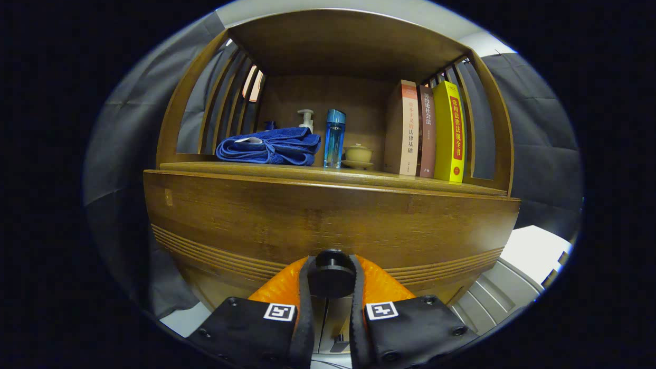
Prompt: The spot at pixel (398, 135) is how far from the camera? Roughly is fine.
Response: About 0.39 meters

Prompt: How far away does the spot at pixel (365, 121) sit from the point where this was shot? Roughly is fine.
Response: About 0.52 meters

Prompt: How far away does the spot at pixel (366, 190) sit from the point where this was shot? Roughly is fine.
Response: About 0.15 meters

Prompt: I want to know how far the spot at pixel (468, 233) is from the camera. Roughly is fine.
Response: About 0.15 meters

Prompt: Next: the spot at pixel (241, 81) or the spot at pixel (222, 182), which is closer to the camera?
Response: The spot at pixel (222, 182)

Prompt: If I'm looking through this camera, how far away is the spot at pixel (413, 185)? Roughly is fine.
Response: About 0.15 meters

